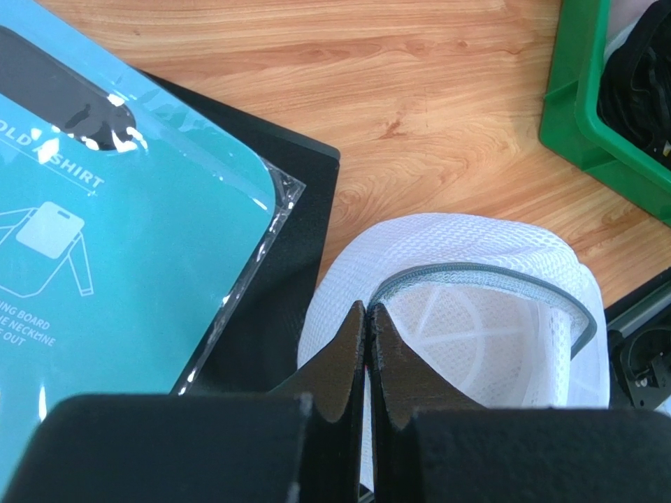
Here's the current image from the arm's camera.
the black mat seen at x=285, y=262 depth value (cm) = 27.3
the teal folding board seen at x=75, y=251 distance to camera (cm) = 23.1
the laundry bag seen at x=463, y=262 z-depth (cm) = 15.7
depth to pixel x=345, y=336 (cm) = 11.1
